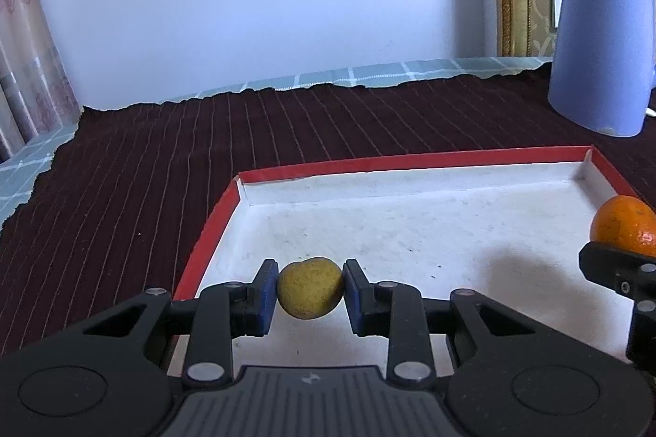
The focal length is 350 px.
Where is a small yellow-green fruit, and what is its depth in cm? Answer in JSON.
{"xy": [312, 285], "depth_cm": 13.0}
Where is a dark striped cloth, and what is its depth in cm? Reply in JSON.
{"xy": [110, 224], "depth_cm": 30.3}
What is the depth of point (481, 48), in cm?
71.2
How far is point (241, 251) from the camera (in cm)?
25.0
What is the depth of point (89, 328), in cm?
6.9
